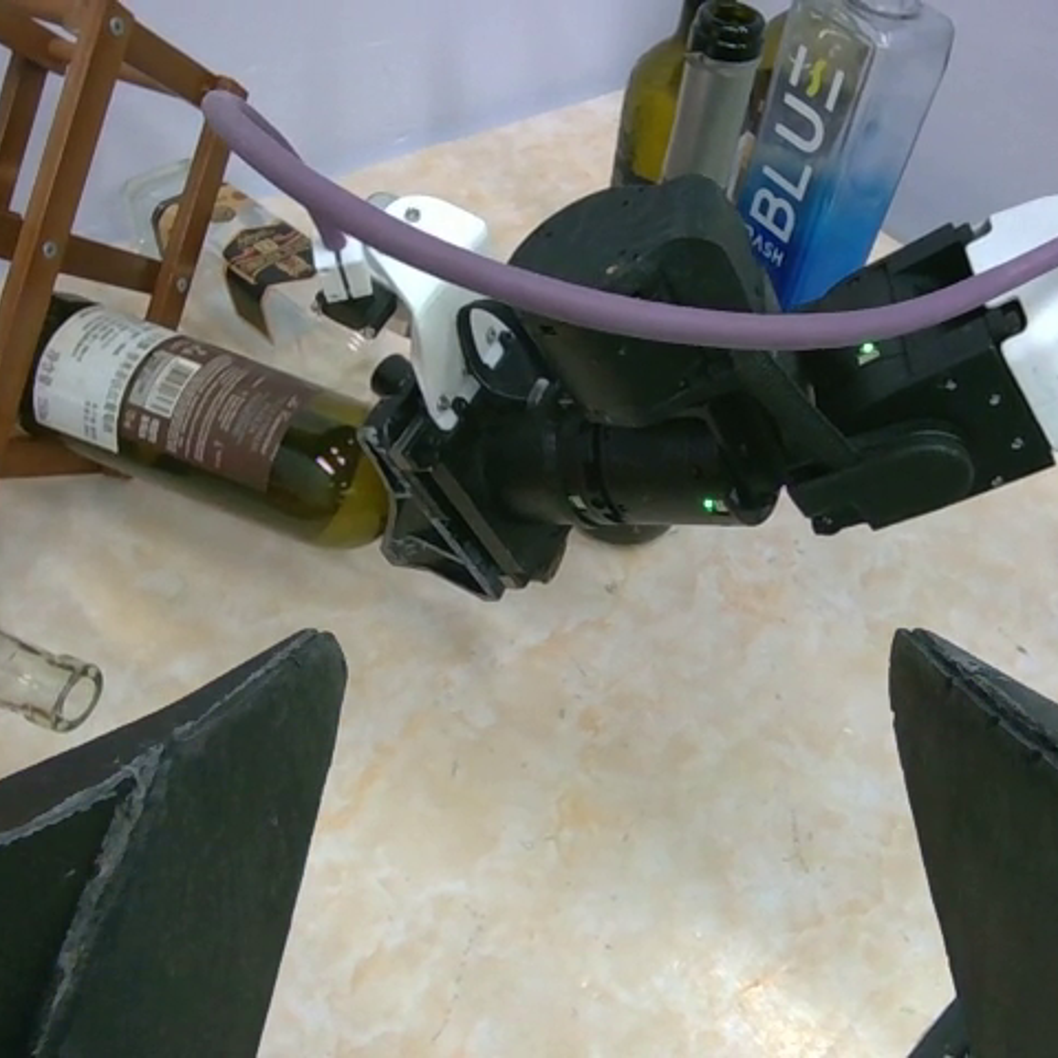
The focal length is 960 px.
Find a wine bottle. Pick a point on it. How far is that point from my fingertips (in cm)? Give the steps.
Where the fingertips would meet: pixel (612, 653), depth ≈ 14.9 cm
Wine bottle: pixel (190, 417), depth ≈ 42.4 cm
Forward = object depth − fingertip depth = 42.4 − 14.9 = 27.5 cm
Right of the fingertips ≈ -18.9 cm
Down from the fingertips ≈ -6.9 cm
Total distance = √(forward² + right² + down²) = √(27.5² + (-18.9)² + (-6.9)²) = 34.1 cm
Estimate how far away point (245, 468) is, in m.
0.42
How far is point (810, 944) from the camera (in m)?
0.44
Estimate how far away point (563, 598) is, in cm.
53.7
